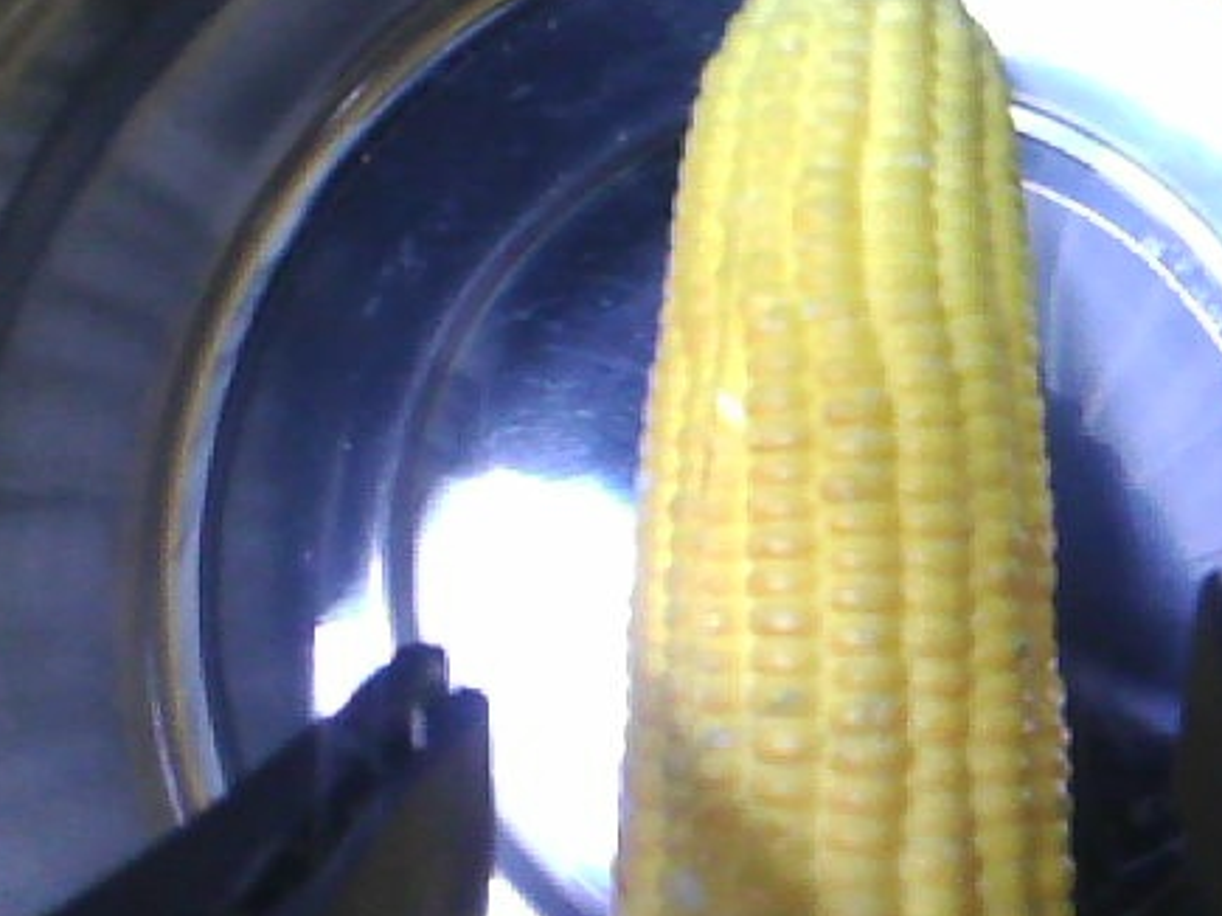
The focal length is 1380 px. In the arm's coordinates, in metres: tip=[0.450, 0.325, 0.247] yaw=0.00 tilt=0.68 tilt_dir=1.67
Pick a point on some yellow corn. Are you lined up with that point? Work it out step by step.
Yellow corn: pixel (849, 560)
Where the gripper would land, going straight down: (851, 746)
Offset right in the image ≈ 0.000 m
Offset up in the image ≈ 0.018 m
Image right, in the arm's axes = (cos(yaw), sin(yaw)) = (cos(0.00), sin(0.00)) = (1.000, 0.000)
Image up, in the arm's axes = (-sin(yaw), cos(yaw)) = (0.000, 1.000)
Move = offset right · image right + offset up · image up = 0.000 · (1.000, 0.000) + 0.018 · (0.000, 1.000) = (0.000, 0.018) m
New position = tip + move = (0.450, 0.325) + (0.000, 0.018) = (0.450, 0.343) m
Length of the move = √(0.000² + 0.018²) = 0.018 m
Lined up (within 0.02 m)? 0.018 < 0.02, so yes
